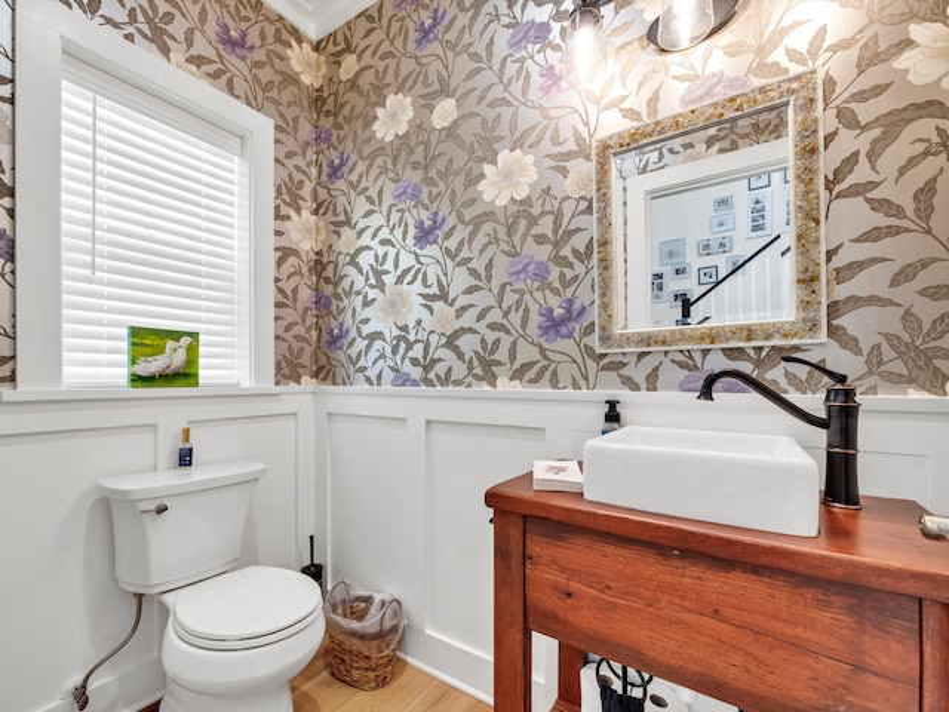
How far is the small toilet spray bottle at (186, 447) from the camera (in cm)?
151.8
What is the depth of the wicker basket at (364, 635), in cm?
154.7
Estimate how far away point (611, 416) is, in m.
1.21
